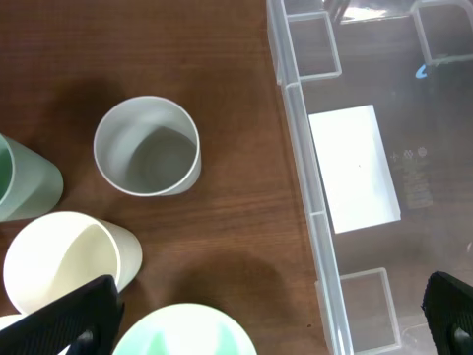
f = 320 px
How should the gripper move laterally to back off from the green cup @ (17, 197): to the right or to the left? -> right
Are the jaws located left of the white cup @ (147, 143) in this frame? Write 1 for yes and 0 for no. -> 0
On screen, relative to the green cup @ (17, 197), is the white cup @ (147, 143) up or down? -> up
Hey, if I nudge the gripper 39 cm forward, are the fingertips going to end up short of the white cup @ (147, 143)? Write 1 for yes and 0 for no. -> 0
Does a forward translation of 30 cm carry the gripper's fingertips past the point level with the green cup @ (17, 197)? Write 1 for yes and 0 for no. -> 1
